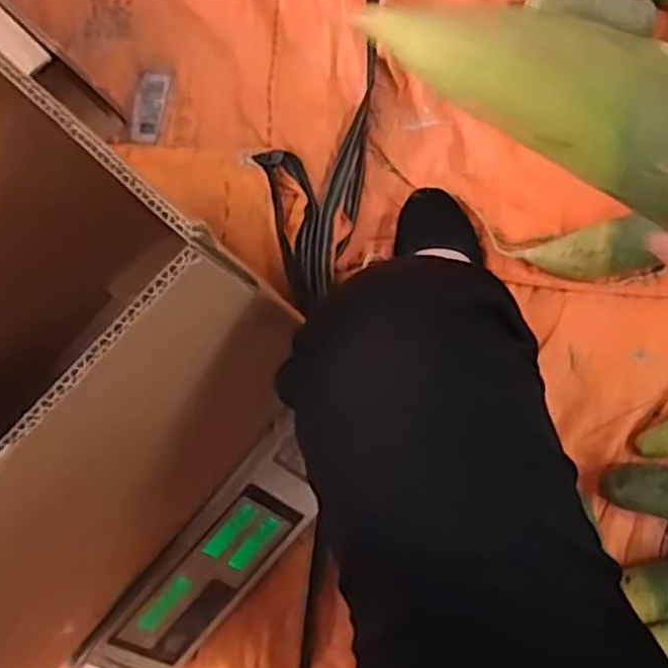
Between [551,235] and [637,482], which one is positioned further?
[551,235]

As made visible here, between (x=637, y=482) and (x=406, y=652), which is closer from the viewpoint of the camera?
(x=406, y=652)

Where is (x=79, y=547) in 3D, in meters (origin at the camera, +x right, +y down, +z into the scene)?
(-0.148, 0.125, 0.467)

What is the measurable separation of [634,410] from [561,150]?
51.8 cm

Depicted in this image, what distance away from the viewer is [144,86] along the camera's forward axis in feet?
2.74

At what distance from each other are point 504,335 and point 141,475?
243 millimetres

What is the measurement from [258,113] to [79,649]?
53.5cm

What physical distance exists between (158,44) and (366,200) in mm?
303

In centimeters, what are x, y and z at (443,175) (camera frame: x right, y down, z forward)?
(12.2, -17.5, 77.5)

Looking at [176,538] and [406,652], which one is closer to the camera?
[406,652]

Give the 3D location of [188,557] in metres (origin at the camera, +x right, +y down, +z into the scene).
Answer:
(-0.124, 0.197, 0.686)

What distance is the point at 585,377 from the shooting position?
2.423 ft

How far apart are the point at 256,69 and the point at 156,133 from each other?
13.4cm

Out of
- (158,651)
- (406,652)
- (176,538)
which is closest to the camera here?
(406,652)

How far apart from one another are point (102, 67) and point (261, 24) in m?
0.19

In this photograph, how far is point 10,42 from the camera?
0.65 meters

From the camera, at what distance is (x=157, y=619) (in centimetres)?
69.9

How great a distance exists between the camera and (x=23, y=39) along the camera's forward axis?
0.65 m

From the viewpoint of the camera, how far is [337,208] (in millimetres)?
776

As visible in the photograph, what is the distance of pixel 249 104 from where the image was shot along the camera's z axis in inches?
31.34

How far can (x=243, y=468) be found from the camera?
0.66 m

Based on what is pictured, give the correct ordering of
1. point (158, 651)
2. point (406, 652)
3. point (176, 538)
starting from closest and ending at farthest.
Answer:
1. point (406, 652)
2. point (176, 538)
3. point (158, 651)

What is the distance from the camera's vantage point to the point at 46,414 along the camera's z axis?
301 millimetres
